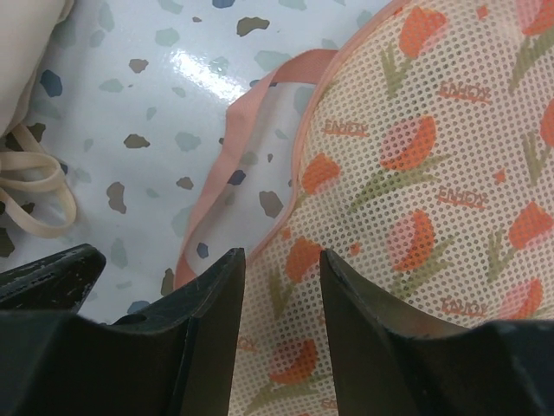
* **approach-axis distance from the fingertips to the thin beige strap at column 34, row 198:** 5.5 cm
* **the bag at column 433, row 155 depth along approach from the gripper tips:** 4.0 cm
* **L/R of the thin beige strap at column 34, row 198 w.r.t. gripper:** Left
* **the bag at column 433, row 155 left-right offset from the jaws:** Right by 7.1 cm
